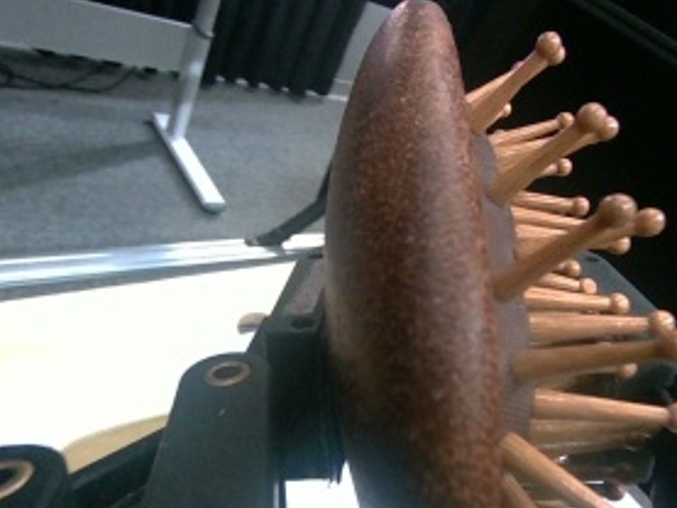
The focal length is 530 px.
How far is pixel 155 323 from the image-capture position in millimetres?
489

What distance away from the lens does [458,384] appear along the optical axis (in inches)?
2.34

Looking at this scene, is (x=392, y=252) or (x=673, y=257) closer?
(x=392, y=252)

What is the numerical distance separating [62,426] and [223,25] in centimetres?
210.8

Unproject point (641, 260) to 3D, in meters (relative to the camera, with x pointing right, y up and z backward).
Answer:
(0.651, -0.012, -1.074)

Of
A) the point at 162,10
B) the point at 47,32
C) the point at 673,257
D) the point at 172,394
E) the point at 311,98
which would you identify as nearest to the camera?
the point at 172,394

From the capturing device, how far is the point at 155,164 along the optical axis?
1.74 m

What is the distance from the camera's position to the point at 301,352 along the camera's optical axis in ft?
0.27

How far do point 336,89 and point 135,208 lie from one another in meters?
1.49

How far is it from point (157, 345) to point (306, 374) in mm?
416

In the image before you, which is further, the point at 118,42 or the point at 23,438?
the point at 118,42

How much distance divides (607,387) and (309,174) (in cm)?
202.1

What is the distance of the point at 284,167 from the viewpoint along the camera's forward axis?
6.650ft

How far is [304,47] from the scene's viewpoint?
2.43m

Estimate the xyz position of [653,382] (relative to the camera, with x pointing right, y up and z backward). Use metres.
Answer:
(0.046, -0.019, -0.073)

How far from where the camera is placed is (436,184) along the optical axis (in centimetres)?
6.5

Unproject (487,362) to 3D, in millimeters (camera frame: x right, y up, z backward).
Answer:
(17, -13, -60)

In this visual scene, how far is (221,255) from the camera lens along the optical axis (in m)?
1.51

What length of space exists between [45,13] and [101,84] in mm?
533

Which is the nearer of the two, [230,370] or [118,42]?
[230,370]

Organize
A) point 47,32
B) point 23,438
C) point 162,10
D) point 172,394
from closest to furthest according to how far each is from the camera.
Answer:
1. point 23,438
2. point 172,394
3. point 47,32
4. point 162,10

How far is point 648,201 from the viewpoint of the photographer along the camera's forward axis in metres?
1.06
